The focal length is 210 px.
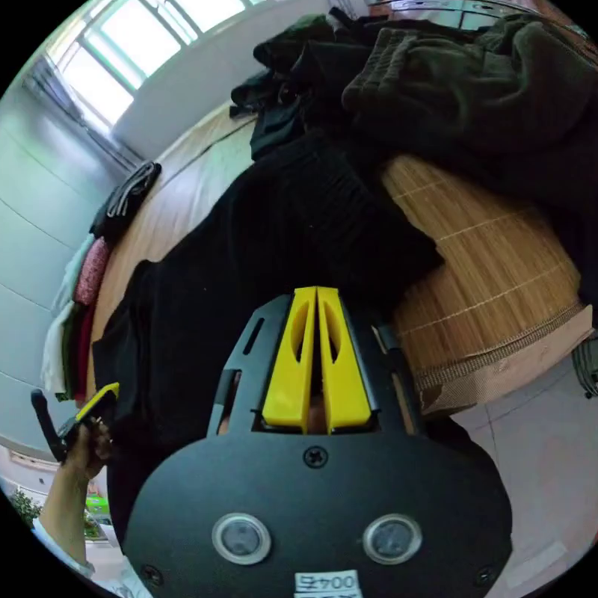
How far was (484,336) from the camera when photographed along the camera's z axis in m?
0.203

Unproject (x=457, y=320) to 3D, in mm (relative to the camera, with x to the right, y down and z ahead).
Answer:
(211, 29, 229)

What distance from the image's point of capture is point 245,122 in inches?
34.55

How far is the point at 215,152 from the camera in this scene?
2.820ft

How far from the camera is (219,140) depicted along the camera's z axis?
0.924 metres

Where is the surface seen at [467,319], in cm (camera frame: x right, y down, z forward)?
(22.5, 2.8, 22.2)

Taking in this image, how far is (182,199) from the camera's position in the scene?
2.608 feet

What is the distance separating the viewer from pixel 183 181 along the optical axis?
907 mm

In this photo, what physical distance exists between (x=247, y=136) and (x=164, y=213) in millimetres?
522

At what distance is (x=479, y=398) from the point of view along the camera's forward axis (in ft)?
0.860

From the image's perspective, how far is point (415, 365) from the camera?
0.778 ft

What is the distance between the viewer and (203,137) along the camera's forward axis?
3.842ft

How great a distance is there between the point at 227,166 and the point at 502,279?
0.905 m

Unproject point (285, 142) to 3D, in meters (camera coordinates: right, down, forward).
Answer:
(-0.054, -0.480, 0.541)

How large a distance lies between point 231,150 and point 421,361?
1015 millimetres
